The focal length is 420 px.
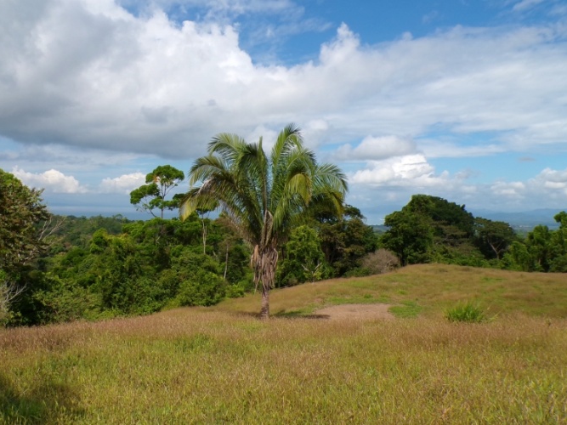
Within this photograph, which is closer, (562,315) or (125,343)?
(125,343)

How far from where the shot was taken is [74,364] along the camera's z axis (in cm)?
573

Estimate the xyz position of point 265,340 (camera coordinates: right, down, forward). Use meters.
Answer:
(-0.32, 2.27, 7.40)

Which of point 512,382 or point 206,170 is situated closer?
point 512,382

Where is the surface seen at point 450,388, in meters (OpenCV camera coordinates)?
(1.73, 1.83, 4.45)

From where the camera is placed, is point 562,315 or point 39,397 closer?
point 39,397

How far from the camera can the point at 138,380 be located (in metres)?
4.98

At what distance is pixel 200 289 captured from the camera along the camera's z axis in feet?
80.2

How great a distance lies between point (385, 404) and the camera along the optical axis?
13.3ft

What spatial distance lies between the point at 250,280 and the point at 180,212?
3048 cm

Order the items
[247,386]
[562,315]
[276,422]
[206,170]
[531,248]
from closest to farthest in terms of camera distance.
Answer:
[276,422] < [247,386] < [206,170] < [562,315] < [531,248]

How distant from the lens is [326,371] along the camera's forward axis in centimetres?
526

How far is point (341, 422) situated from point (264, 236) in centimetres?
995

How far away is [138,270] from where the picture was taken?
23930mm

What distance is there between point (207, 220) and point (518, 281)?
86.5 ft

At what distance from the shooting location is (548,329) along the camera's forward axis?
8.17 m

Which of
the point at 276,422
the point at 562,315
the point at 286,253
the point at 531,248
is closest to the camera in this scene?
the point at 276,422

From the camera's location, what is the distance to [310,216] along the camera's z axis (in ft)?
46.9

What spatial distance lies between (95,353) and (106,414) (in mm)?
2472

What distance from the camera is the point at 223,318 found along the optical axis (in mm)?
11867

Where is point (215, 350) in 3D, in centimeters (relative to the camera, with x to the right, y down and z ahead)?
(-109, 221, 665)

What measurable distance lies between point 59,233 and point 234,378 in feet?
221

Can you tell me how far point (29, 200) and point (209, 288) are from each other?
1493 centimetres
